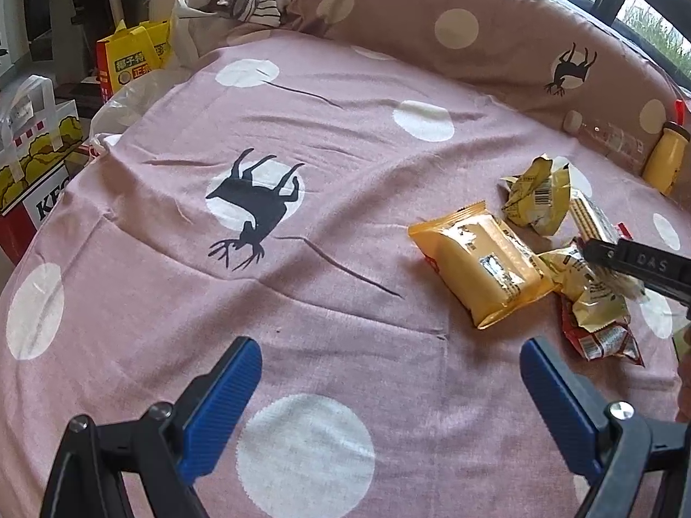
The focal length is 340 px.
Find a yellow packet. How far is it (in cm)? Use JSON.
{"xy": [489, 269], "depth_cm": 20.6}
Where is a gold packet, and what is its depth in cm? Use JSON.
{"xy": [599, 306], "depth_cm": 21.2}
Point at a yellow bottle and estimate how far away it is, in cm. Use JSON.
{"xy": [666, 160], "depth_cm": 44.9}
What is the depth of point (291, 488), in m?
0.124
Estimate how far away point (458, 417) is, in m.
0.170
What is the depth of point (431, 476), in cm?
14.5
